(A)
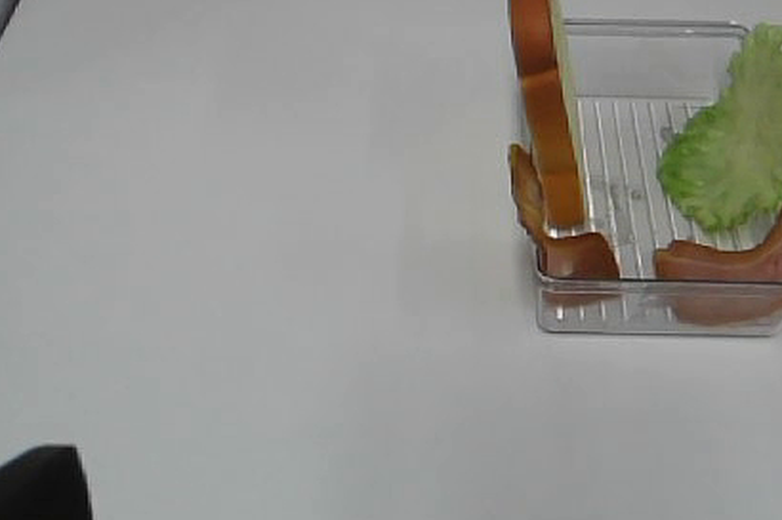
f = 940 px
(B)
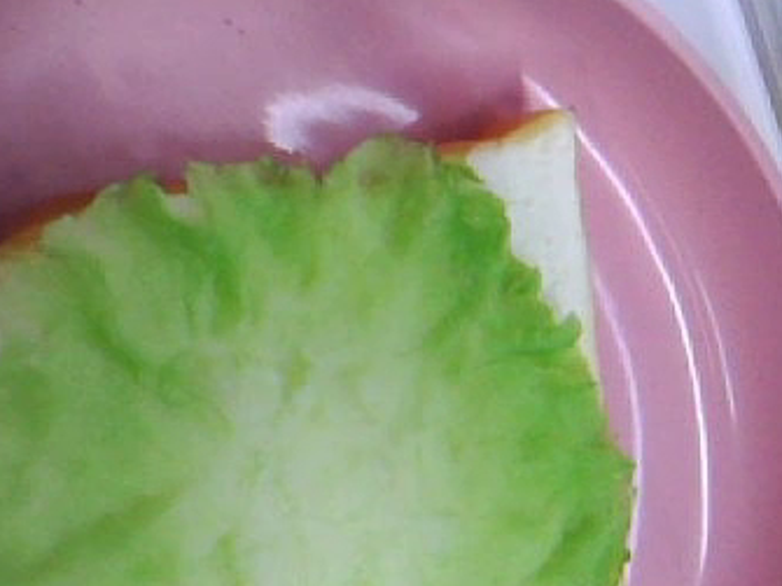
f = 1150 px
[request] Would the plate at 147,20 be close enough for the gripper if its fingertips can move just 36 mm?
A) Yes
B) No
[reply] B
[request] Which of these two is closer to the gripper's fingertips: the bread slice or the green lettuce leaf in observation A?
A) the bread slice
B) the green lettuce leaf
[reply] A
